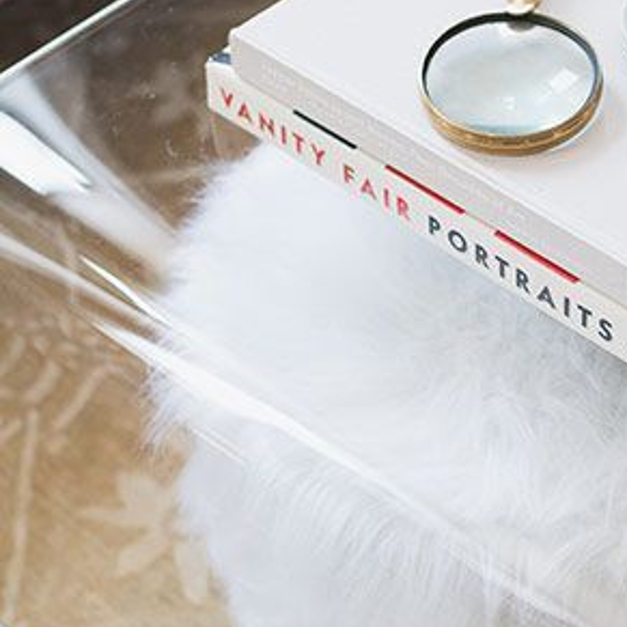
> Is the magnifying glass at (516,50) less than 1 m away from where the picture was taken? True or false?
false
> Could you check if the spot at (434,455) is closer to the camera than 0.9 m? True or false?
false
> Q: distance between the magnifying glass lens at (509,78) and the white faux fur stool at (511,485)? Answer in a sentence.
The straight-line distance between the magnifying glass lens at (509,78) and the white faux fur stool at (511,485) is 0.20 m.
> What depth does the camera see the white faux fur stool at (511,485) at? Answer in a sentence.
From where the picture was taken, the white faux fur stool at (511,485) is about 1.54 m away.
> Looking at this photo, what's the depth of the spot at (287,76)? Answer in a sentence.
Judging by eye, the spot at (287,76) is 1.63 m from the camera.
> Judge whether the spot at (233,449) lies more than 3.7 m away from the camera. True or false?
false
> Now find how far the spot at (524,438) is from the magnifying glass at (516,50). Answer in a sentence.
The direct distance between the magnifying glass at (516,50) and the spot at (524,438) works out to 0.19 m.
